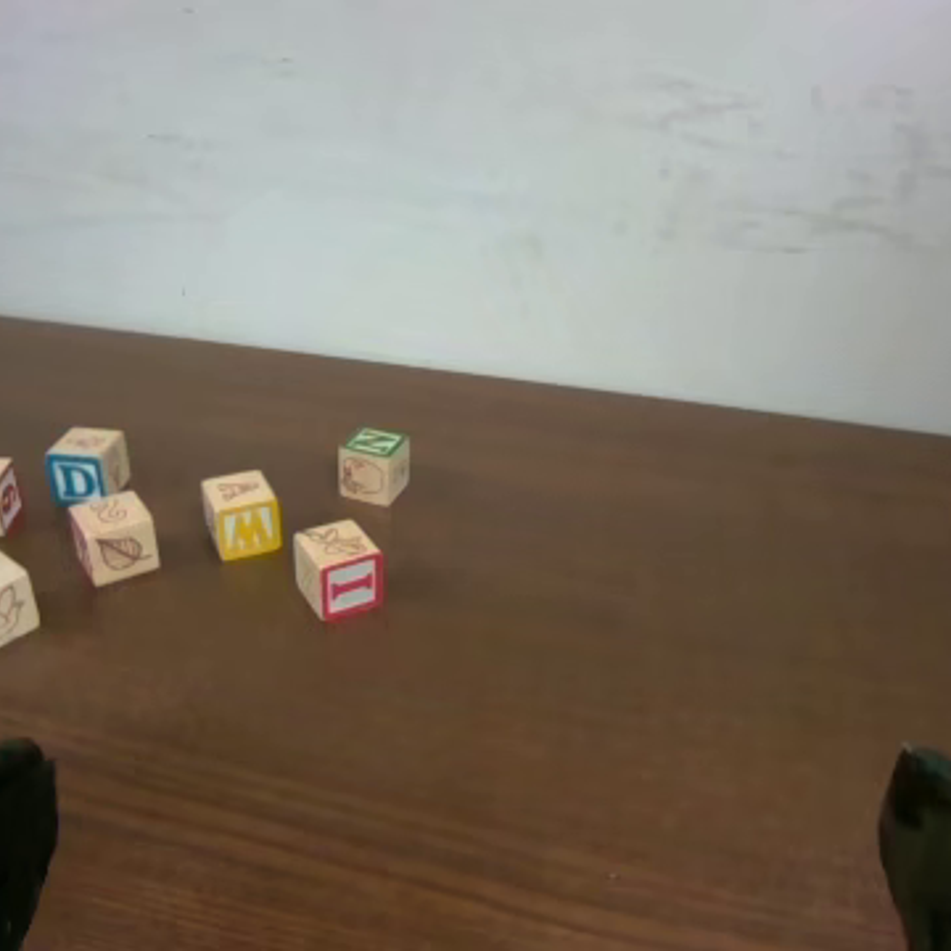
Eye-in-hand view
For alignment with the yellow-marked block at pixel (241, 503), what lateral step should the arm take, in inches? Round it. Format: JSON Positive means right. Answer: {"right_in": -4}
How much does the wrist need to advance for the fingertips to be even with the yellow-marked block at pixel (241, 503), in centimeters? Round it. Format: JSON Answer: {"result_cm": 29}
